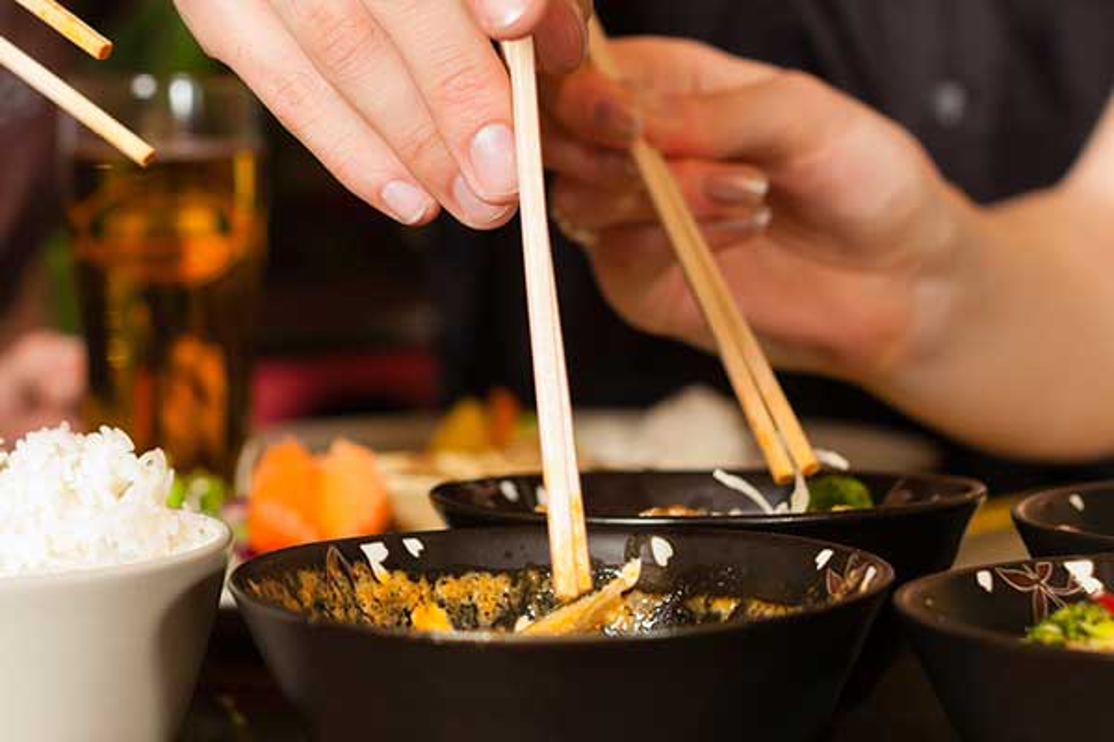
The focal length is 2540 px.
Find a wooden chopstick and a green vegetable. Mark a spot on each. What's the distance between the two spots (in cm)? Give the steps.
Wooden chopstick: at (548, 338), depth ~ 51.6 cm
Green vegetable: at (838, 494), depth ~ 60.9 cm
Difference in the image plane ~ 7.8 cm
Depth difference = 60.9 - 51.6 = 9.3 cm
Straight-line distance = sqrt(difference in the image plane**2 + depth difference**2) = sqrt(7.8**2 + 9.3**2) = 12.1 cm
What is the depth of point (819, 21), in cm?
114.8
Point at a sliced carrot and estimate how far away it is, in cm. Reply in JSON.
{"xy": [283, 498], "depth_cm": 73.8}
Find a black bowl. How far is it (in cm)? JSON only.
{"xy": [624, 496], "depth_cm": 62.6}
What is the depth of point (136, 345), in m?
0.859
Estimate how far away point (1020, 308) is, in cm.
98.2
